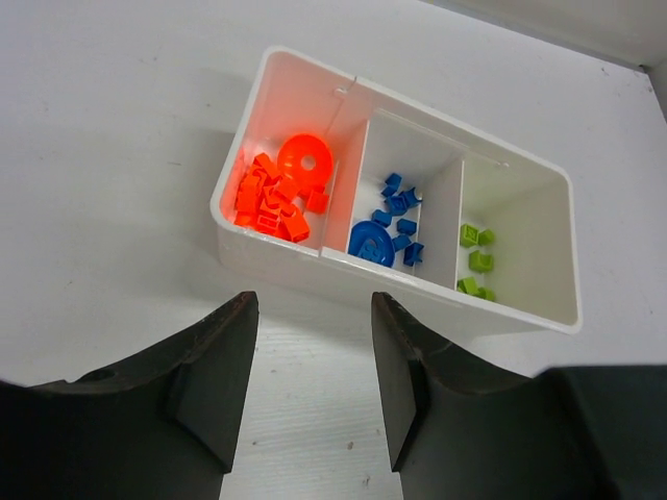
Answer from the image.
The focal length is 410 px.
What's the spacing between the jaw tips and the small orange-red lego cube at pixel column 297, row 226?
175 mm.

